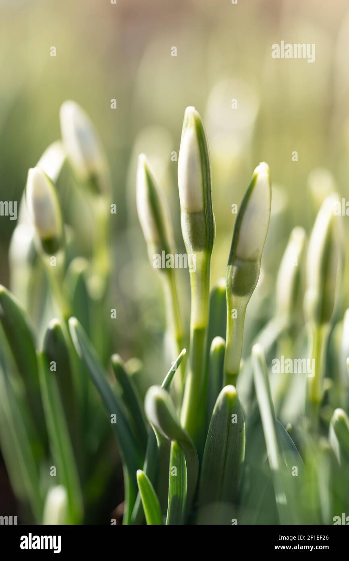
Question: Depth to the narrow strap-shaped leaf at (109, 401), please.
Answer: 150 millimeters.

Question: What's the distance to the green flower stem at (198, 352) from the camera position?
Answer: 144 millimeters.

